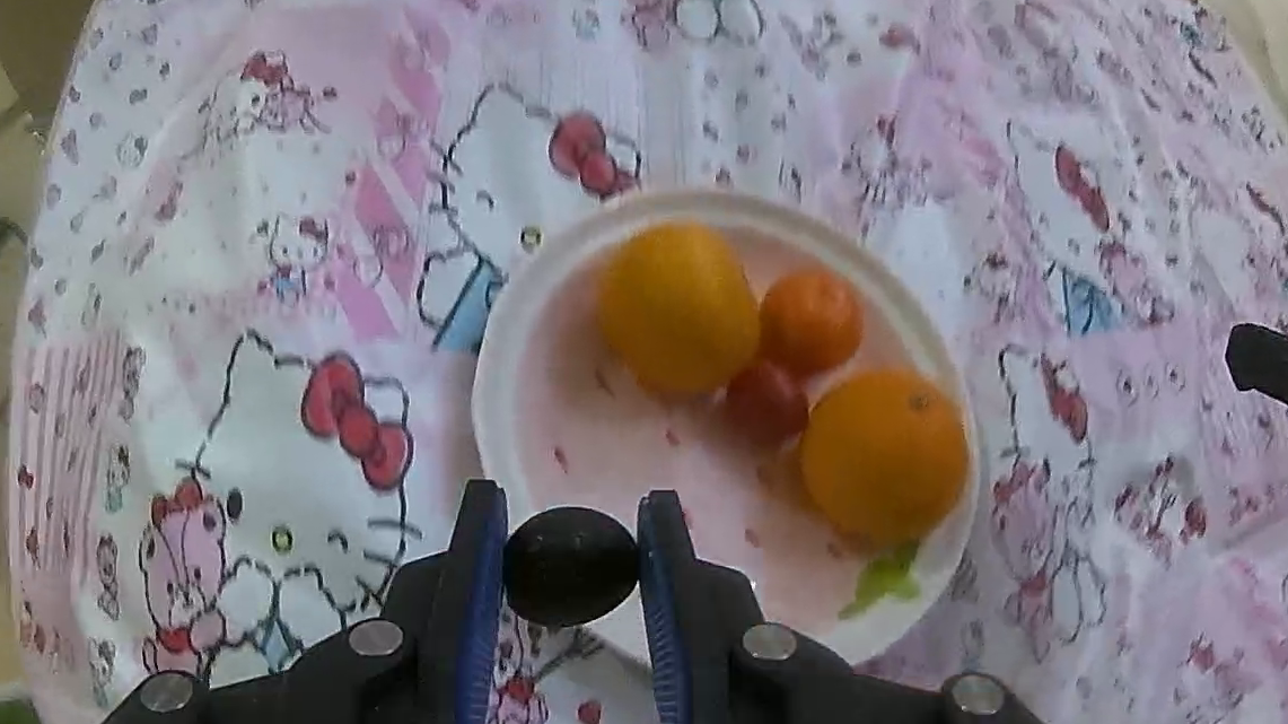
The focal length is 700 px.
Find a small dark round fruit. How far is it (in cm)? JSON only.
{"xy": [572, 566], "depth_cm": 11.3}
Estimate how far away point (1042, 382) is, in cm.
27.2
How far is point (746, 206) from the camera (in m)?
0.29
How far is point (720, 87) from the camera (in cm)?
32.4
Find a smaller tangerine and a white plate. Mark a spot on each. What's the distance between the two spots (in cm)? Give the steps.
Smaller tangerine: at (809, 321), depth ≈ 25.4 cm
White plate: at (531, 400), depth ≈ 24.4 cm
Difference in the image plane ≈ 10.9 cm
Depth difference = 25.4 - 24.4 = 1.0 cm
Straight-line distance = √(difference in the image plane² + depth difference²) = √(10.9² + 1.0²) = 10.9 cm
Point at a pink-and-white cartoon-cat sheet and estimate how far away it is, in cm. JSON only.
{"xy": [676, 5], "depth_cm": 34.3}
